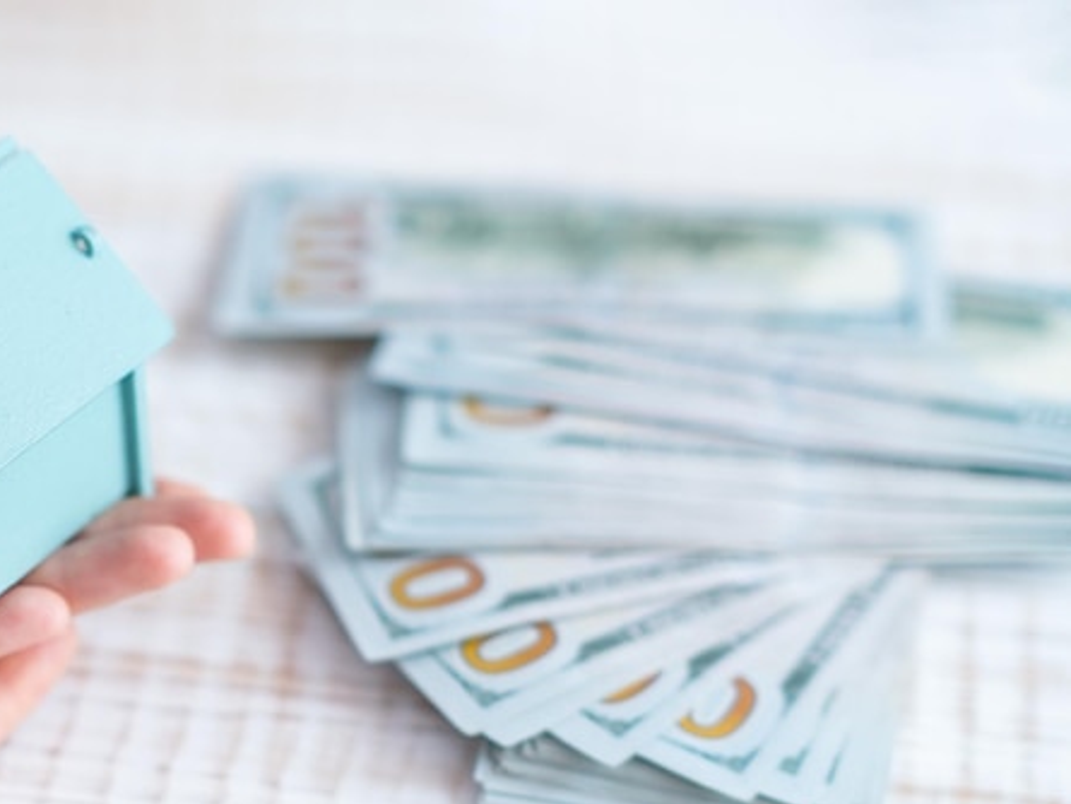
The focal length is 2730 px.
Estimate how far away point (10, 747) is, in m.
0.474
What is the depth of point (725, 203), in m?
0.614
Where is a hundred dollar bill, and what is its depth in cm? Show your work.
Pixel: (561, 263)
Edges: (229, 256), (930, 270)
Span in the image = √((930 − 229)² + (270 − 256)²) = 701 px
True span ≈ 15.2 cm
Depth = focal length × true span ÷ span in the image = 2730 × 15.2 ÷ 701 = 59.2 cm
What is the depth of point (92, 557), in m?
0.457
